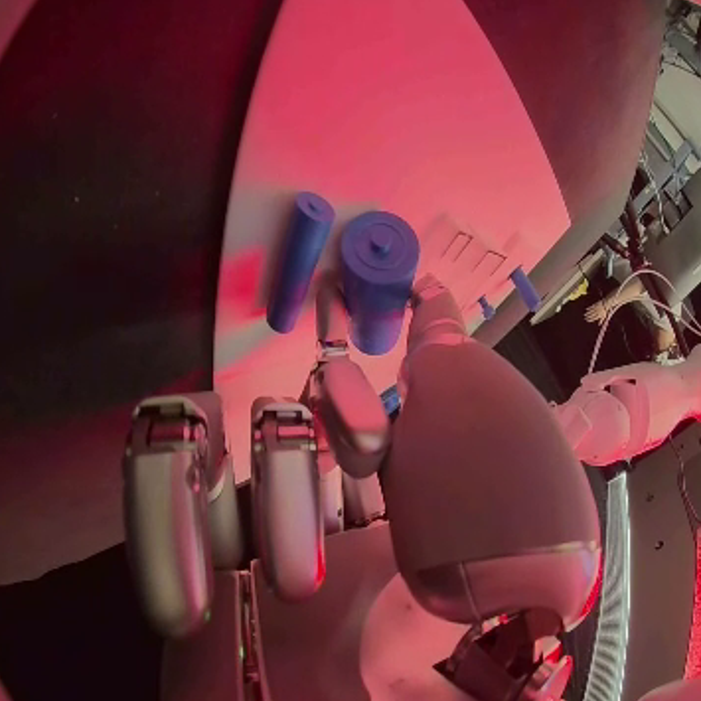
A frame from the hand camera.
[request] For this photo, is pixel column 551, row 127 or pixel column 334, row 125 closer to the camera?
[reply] pixel column 334, row 125
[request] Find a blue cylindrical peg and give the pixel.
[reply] column 378, row 265
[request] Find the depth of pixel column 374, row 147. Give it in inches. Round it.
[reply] 3
